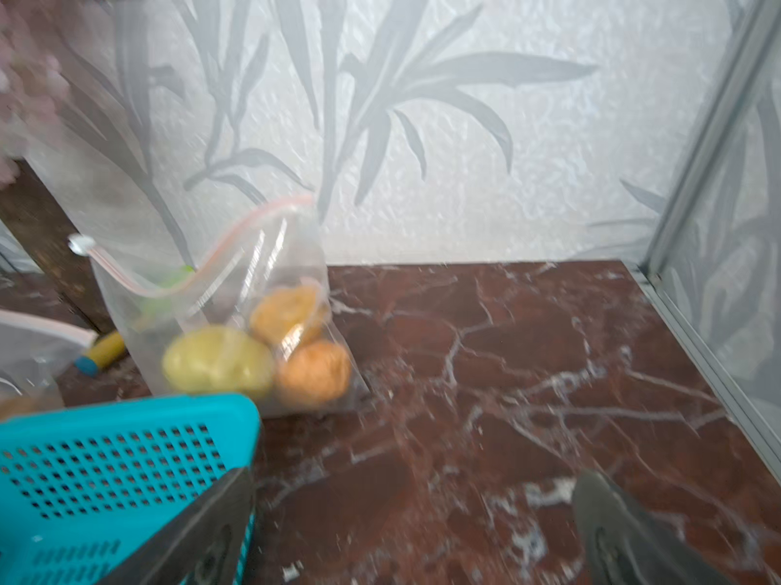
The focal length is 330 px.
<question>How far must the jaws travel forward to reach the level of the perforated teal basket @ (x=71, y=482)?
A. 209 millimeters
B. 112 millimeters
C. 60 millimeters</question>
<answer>B</answer>
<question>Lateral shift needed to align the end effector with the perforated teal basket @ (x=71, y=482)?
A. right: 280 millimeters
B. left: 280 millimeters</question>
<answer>B</answer>
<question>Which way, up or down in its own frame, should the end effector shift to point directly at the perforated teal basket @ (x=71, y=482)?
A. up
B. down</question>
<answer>B</answer>
